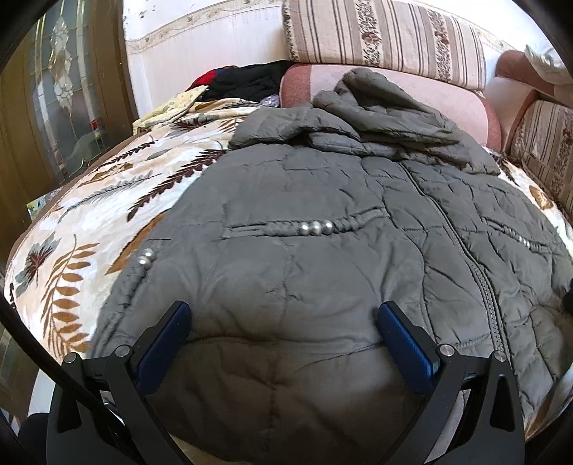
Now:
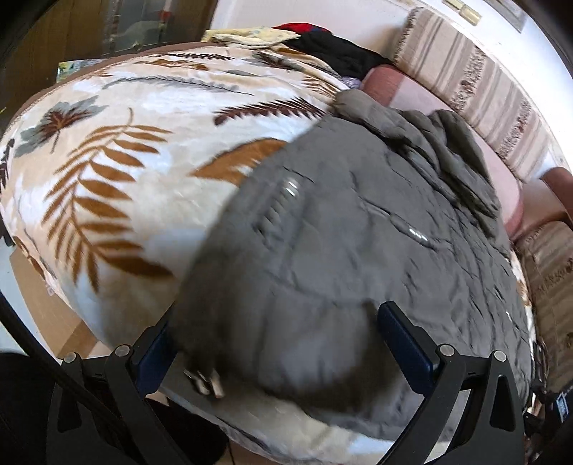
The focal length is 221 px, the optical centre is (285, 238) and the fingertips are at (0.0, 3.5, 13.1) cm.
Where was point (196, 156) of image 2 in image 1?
[111, 256]
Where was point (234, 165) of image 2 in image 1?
[130, 252]
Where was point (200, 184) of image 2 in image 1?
[111, 277]
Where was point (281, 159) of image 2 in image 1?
[154, 231]
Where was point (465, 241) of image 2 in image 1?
[414, 192]
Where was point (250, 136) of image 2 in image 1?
[150, 218]
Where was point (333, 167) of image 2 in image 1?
[197, 213]
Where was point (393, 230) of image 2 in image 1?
[271, 241]
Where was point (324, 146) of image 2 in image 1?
[196, 194]
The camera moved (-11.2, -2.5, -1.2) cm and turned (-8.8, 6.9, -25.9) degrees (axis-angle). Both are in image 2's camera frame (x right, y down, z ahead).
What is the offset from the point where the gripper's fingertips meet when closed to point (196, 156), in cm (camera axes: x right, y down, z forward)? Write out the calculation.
In image 1: (111, 256)
Lens distortion: too large to triangulate
Depth ≈ 15.8 cm
Right of the camera ≈ -7.2 cm
Down from the camera ≈ -6.6 cm
From the fingertips = (right, down, depth) - fingertips = (-7.2, -6.6, 15.8) - (0.0, 3.5, 13.1) = (-7.2, -10.1, 2.7) cm
Would closing now pinch that exact spot? no
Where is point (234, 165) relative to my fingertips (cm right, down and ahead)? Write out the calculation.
In image 1: (130, 252)
Lens distortion: too large to triangulate
Depth ≈ 16.2 cm
Right of the camera ≈ -4.0 cm
Down from the camera ≈ -5.7 cm
From the fingertips = (right, down, depth) - fingertips = (-4.0, -5.7, 16.2) - (0.0, 3.5, 13.1) = (-4.0, -9.2, 3.1) cm
Would closing now pinch that exact spot? no
